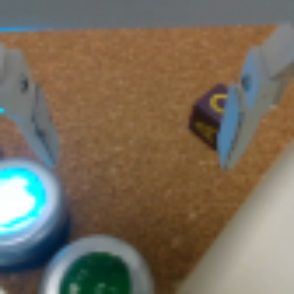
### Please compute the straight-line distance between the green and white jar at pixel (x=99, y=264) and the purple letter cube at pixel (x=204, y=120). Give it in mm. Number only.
144

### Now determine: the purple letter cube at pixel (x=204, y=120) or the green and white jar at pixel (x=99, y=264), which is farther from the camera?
purple letter cube

